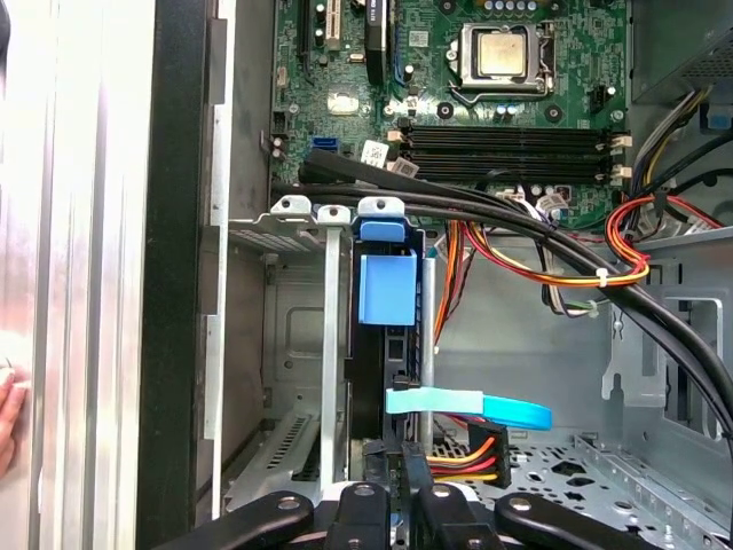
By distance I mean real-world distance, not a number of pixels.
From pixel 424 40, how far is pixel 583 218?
0.543 ft

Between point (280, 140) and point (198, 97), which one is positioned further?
point (280, 140)

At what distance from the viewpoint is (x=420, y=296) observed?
0.182m

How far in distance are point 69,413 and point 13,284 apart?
0.342 feet

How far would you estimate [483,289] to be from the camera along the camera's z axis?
326 mm

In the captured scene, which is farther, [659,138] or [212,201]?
[659,138]

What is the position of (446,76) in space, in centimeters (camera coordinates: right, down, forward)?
(5.5, -14.2, 31.4)

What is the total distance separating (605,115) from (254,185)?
0.795 feet

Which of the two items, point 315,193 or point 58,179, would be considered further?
point 58,179

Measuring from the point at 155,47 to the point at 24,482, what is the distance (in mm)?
337

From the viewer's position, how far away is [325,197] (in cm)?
25.3

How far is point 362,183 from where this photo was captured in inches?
9.90

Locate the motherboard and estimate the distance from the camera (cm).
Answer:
(503, 103), 31.2 cm

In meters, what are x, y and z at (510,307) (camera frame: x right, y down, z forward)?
(0.103, 0.019, 0.325)

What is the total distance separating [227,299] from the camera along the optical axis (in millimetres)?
240

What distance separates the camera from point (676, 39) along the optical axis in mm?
273

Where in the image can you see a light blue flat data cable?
[470, 406]

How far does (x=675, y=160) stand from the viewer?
31.5 centimetres

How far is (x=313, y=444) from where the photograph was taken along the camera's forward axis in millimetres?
255
